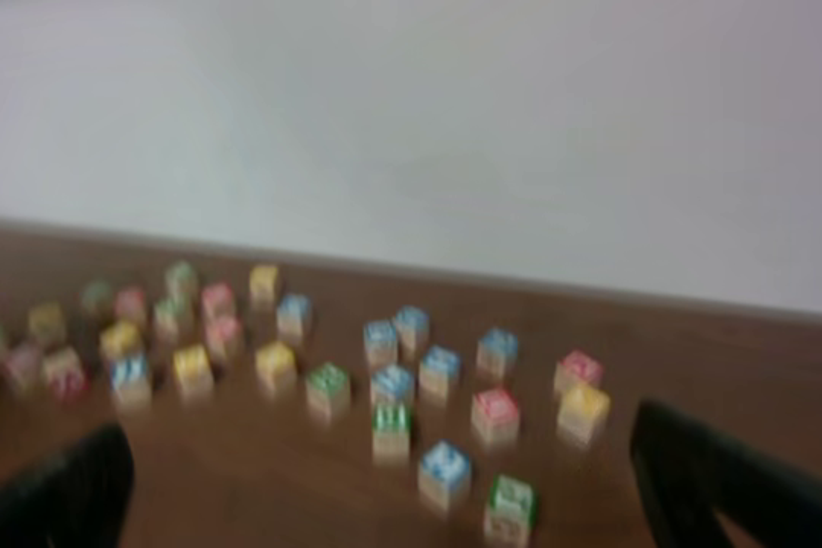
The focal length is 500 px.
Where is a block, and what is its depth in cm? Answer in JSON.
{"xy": [512, 503], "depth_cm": 34.2}
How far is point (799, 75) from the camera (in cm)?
45.0
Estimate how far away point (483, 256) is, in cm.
63.7
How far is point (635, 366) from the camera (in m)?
0.494
